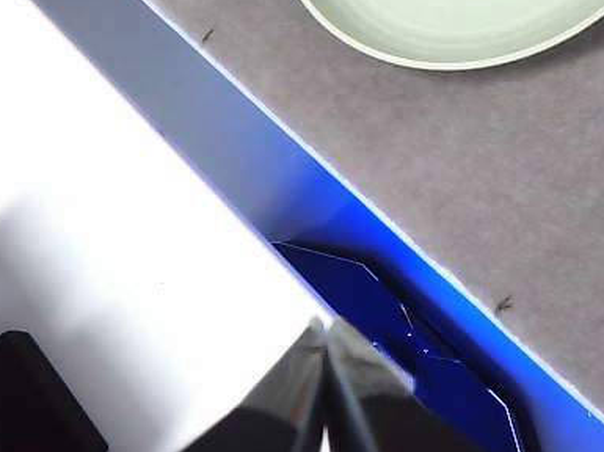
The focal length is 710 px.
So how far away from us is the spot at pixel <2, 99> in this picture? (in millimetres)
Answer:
The camera is 431 mm from the spot at pixel <2, 99>.
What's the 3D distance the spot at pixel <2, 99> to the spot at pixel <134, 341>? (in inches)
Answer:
Close to 6.9 in.
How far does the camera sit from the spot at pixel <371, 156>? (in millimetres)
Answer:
That's 352 mm.
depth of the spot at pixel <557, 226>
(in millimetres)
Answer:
Roughly 316 mm from the viewpoint.
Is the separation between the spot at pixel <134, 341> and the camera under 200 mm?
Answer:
no
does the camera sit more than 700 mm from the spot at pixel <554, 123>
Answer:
no
